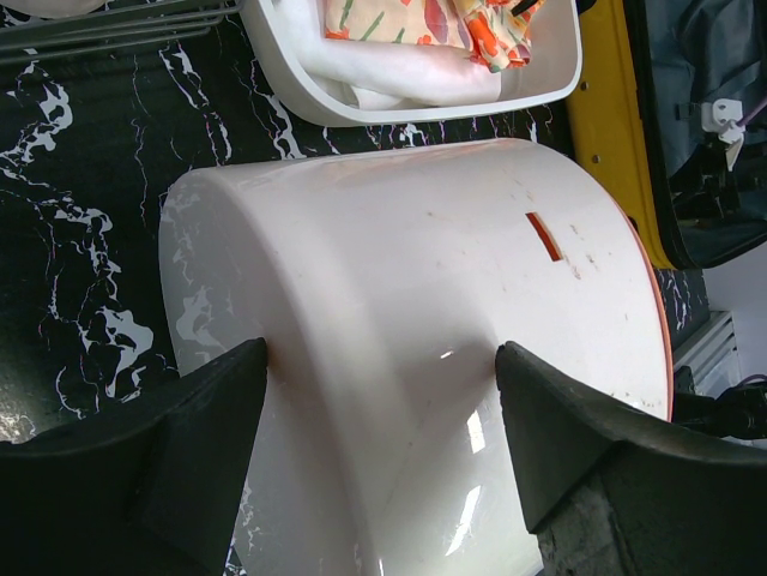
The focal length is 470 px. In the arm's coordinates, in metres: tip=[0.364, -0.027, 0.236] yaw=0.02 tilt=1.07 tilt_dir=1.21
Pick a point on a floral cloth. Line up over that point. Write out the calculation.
Floral cloth: pixel (477, 27)
Going straight down, the gripper lands at: (379, 353)
Error right in the picture ≈ 0.167 m
Error up in the picture ≈ 0.244 m
Picture right, in the arm's axes = (cos(yaw), sin(yaw)) = (cos(0.02), sin(0.02)) = (1.000, 0.020)
Picture up, in the arm's axes = (-sin(yaw), cos(yaw)) = (-0.020, 1.000)
Move = error right × picture right + error up × picture up = 0.167 × (1.000, 0.020) + 0.244 × (-0.020, 1.000) = (0.162, 0.247) m
Target = tip + move = (0.364, -0.027) + (0.162, 0.247) = (0.526, 0.220) m
Distance to move = √(0.162² + 0.247²) = 0.295 m
Lined up before the move (within 0.02 m)? 0.295 ≥ 0.02, so no
